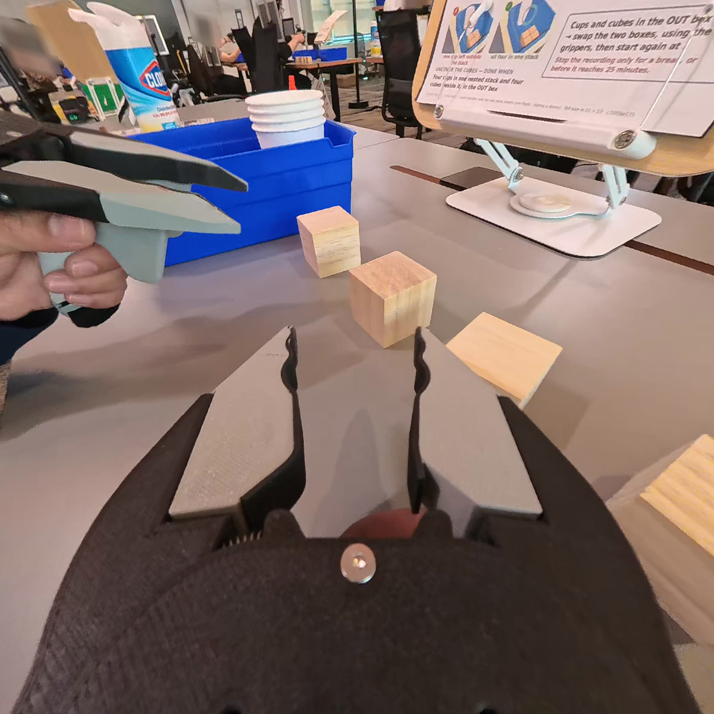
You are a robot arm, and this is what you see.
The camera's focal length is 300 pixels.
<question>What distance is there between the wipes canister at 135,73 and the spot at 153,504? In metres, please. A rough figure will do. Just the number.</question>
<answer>0.85</answer>
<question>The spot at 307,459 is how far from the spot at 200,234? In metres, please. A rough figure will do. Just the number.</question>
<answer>0.31</answer>
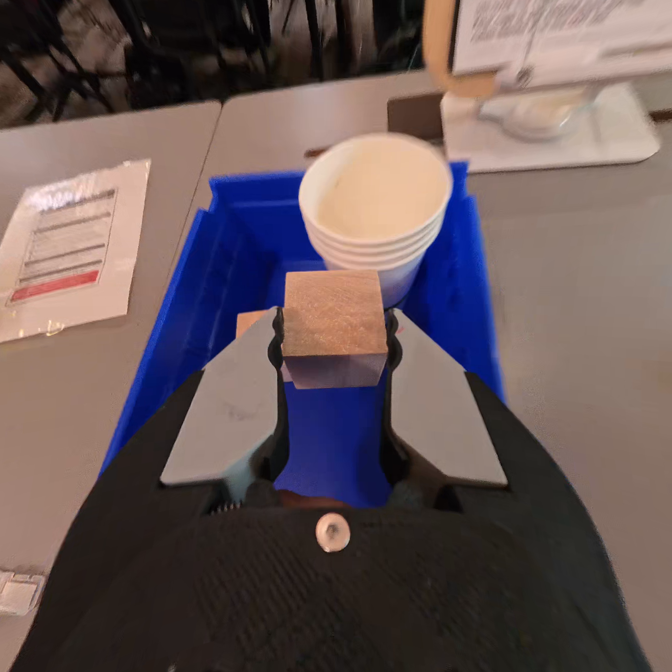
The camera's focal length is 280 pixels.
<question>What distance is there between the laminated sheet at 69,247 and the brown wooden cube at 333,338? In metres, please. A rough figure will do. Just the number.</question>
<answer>0.46</answer>
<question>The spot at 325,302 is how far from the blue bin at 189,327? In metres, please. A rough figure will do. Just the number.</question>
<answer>0.13</answer>
